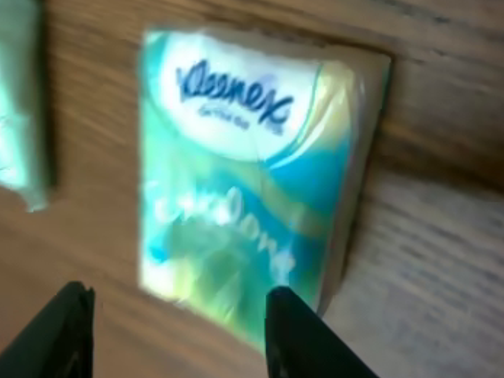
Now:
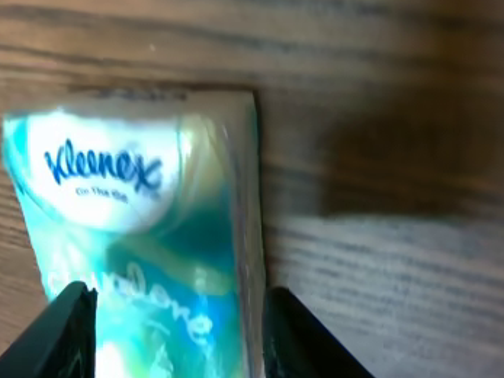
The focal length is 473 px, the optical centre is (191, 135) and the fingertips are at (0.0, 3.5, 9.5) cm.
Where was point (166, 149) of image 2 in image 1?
[301, 88]
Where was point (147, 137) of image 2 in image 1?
[284, 73]
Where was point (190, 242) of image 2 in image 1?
[298, 181]
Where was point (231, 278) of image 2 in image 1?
[327, 225]
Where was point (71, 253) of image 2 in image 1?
[178, 167]
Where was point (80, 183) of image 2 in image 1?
[204, 104]
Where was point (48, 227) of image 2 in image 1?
[162, 137]
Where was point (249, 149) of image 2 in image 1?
[374, 111]
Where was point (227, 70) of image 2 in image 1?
[369, 30]
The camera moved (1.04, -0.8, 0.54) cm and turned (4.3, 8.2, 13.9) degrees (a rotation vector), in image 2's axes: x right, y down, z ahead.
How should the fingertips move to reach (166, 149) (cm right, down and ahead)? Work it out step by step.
Same point in image 1: (301, 88)
Lens distortion: small
Without the rotation = (301, 88) rotated by (-4.3, -8.2, -13.9) degrees = (222, 108)
Shift in x = 222 - 166 = 56 px
Pixels from centre = 222 - 191 = 31 px
Depth = (focal length × move right - pixels from centre × move ahead) / shift = (473 × 1.04 - 31 × 0.54) / 56 = (491.92 - 16.74) / 56 = 475.18 / 56 = 8.5 cm
Right of the camera = (x - centre x) × depth / focal length = (166 - 191) × 8.5 / 473 = -0.4 cm
Down from the camera = (y - centre y) × depth / focal length = (149 - 135) × 8.5 / 473 = 0.3 cm
Offset = (right, down, depth) - fingertips = (-0.4, 0.3, 8.5) - (0.0, 3.5, 9.5) = (-0.4, -3.2, -1.0) cm
Between the fingers? no
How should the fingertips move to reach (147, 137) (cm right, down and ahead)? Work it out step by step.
Same point in image 1: (284, 73)
Lens distortion: small
Without the rotation = (284, 73) rotated by (-4.3, -8.2, -13.9) degrees = (202, 97)
Shift in x = 202 - 147 = 55 px
Pixels from centre = 202 - 191 = 11 px
Depth = (focal length × move right - pixels from centre × move ahead) / shift = (473 × 1.04 - 11 × 0.54) / 55 = (491.92 - 5.94) / 55 = 485.98 / 55 = 8.8 cm
Right of the camera = (x - centre x) × depth / focal length = (147 - 191) × 8.8 / 473 = -0.8 cm
Down from the camera = (y - centre y) × depth / focal length = (137 - 135) × 8.8 / 473 = 0.0 cm
Offset = (right, down, depth) - fingertips = (-0.8, 0.0, 8.8) - (0.0, 3.5, 9.5) = (-0.8, -3.5, -0.7) cm
Between the fingers? no
